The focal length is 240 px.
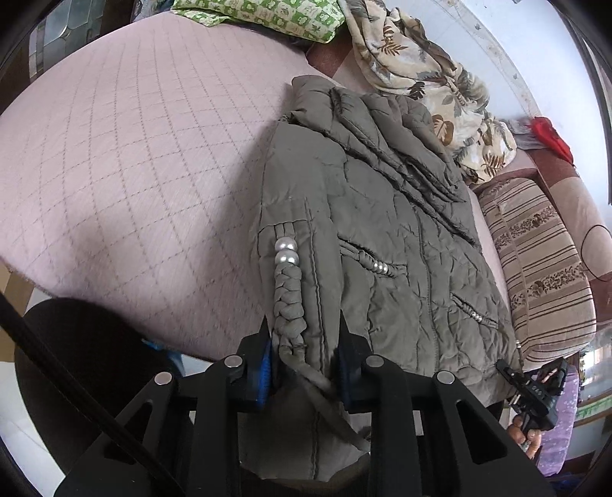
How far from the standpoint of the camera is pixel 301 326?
10.5 centimetres

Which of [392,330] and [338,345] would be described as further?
[392,330]

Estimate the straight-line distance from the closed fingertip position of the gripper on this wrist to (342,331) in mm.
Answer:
32

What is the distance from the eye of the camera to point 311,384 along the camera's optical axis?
0.087 m

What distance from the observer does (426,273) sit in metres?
0.286

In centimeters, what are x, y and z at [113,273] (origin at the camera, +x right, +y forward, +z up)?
(-15.3, 14.1, -1.4)

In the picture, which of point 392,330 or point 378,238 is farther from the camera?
point 378,238

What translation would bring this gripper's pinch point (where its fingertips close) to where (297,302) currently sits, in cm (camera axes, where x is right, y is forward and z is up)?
(-0.3, -1.8, 1.2)

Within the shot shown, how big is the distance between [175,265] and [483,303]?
0.445 m

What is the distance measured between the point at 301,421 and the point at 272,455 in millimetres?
20

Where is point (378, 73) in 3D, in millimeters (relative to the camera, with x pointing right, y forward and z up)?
(205, 487, 507)

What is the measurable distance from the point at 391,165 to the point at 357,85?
1.491 feet

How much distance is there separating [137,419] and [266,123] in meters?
0.343

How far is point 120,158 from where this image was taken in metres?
0.167

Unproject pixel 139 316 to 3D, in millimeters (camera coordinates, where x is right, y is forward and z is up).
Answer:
(-127, 144, -47)

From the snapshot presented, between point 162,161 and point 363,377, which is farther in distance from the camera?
point 162,161

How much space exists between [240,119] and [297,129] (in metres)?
0.091

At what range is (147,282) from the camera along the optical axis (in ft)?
0.507

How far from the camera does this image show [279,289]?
0.383 feet

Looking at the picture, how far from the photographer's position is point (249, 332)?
0.184 m

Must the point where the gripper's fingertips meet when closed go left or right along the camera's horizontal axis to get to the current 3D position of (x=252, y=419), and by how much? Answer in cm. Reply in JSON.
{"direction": "left", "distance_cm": 2.2}

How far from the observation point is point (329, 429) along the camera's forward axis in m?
0.078

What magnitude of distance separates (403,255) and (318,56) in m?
0.638

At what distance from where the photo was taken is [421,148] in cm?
31.0

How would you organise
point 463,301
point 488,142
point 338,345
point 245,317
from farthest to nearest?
1. point 488,142
2. point 463,301
3. point 245,317
4. point 338,345

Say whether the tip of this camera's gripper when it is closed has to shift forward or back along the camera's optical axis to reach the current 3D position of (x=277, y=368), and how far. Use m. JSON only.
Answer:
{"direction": "back", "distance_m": 0.037}

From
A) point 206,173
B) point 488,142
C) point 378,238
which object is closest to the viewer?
point 206,173
